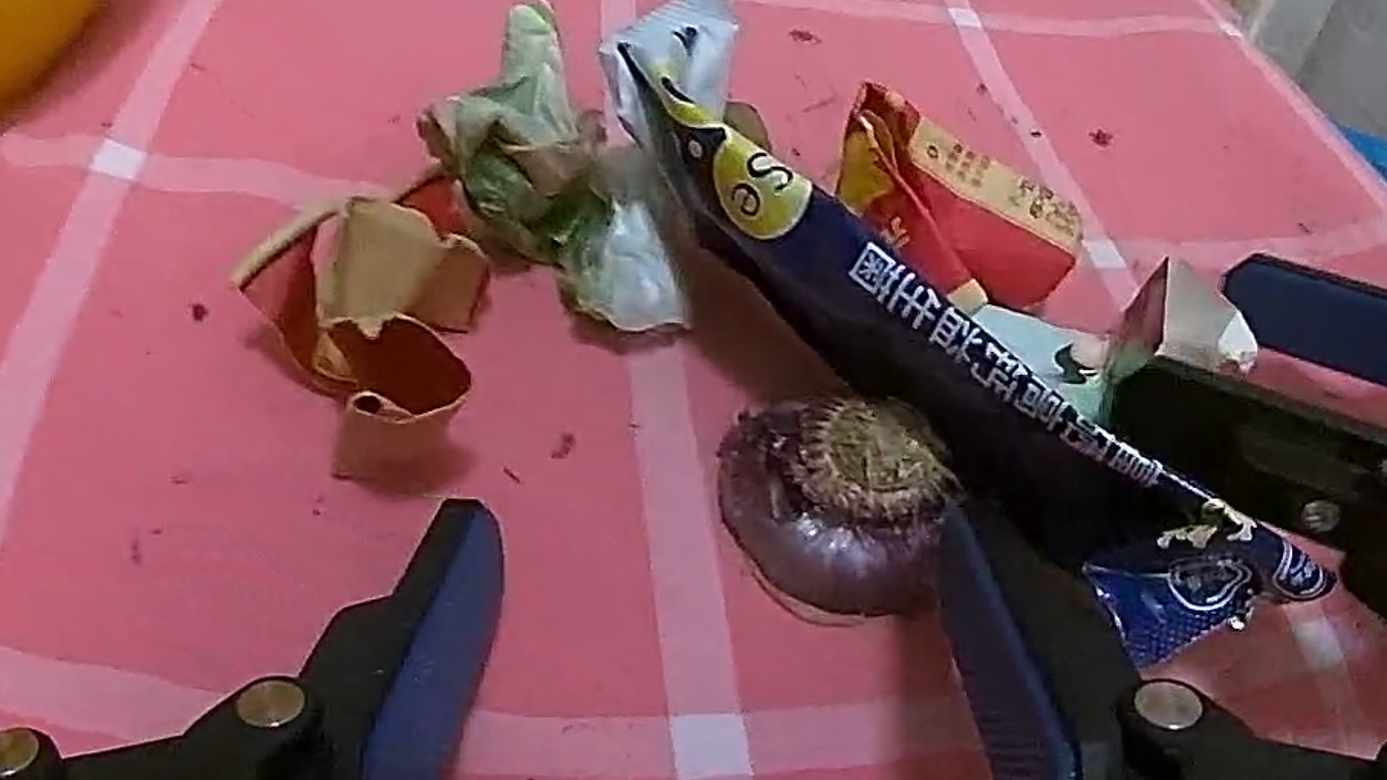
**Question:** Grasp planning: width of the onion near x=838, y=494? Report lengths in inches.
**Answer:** ~1.3 in.

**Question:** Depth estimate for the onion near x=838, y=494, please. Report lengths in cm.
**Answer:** ~12.8 cm.

